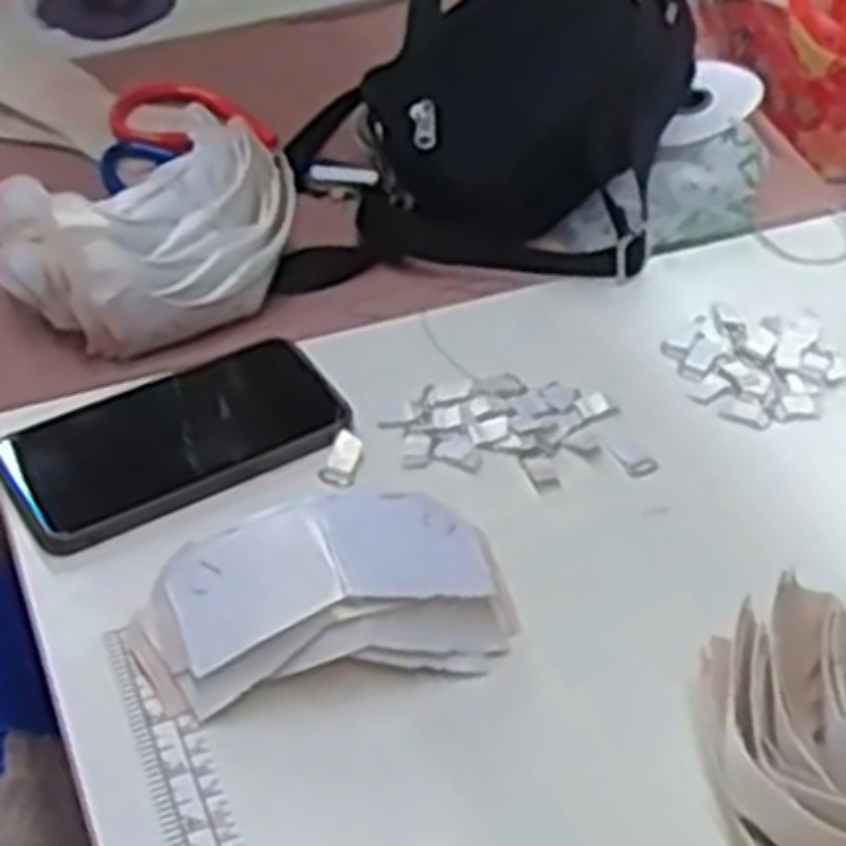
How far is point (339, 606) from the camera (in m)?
0.53
